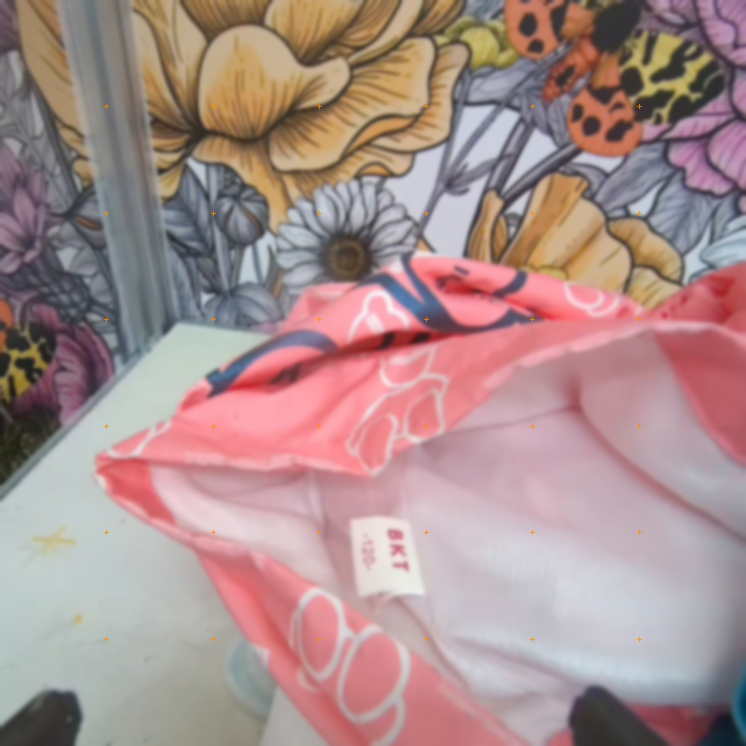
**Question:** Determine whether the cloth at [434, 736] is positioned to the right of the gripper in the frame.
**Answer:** Yes

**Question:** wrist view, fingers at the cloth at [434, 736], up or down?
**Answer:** Down

